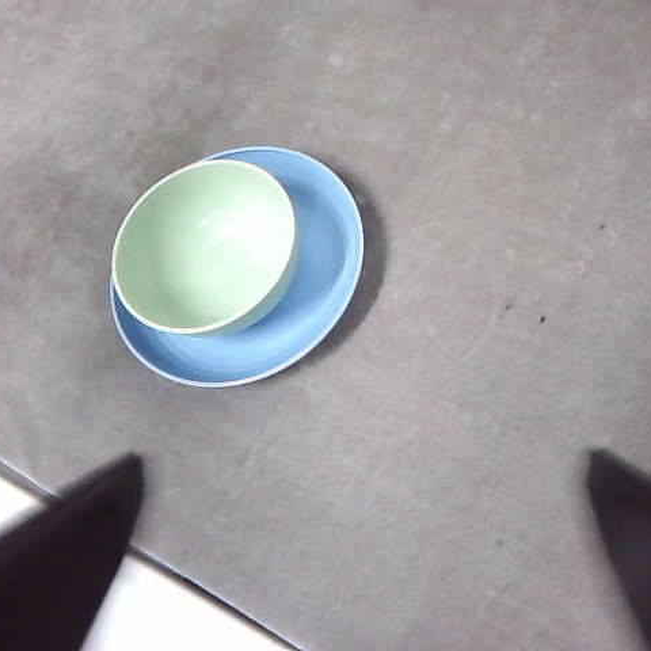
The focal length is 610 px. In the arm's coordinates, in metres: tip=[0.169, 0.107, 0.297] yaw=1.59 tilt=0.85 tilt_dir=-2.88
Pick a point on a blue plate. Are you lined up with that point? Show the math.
Blue plate: pixel (252, 353)
Where the gripper would land, going straight down: (485, 569)
Gap right in the picture ~ -0.153 m
Gap up in the picture ~ 0.146 m
Picture right, in the arm's axes = (cos(yaw), sin(yaw)) = (cos(1.59), sin(1.59)) = (-0.019, 1.000)
Picture up, in the arm's axes = (-sin(yaw), cos(yaw)) = (-1.000, -0.019)
Move = gap right * picture right + gap up * picture up = -0.153 * (-0.019, 1.000) + 0.146 * (-1.000, -0.019) = (-0.143, -0.156) m
Goal = tip + move = (0.169, 0.107) + (-0.143, -0.156) = (0.026, -0.049) m
Length of the move = sqrt((-0.143)**2 + (-0.156)**2) = 0.212 m
Lined up (within 0.02 m)? 0.212 >= 0.02, so no
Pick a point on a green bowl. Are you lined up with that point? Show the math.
Green bowl: pixel (205, 250)
Where the gripper would land, going straight down: (485, 569)
Gap right in the picture ~ -0.197 m
Gap up in the picture ~ 0.234 m
Picture right, in the arm's axes = (cos(yaw), sin(yaw)) = (cos(1.59), sin(1.59)) = (-0.019, 1.000)
Picture up, in the arm's axes = (-sin(yaw), cos(yaw)) = (-1.000, -0.019)
Move = gap right * picture right + gap up * picture up = -0.197 * (-0.019, 1.000) + 0.234 * (-1.000, -0.019) = (-0.230, -0.201) m
Goal = tip + move = (0.169, 0.107) + (-0.230, -0.201) = (-0.061, -0.094) m
Length of the move = sqrt((-0.230)**2 + (-0.201)**2) = 0.305 m
Lined up (within 0.02 m)? 0.305 >= 0.02, so no
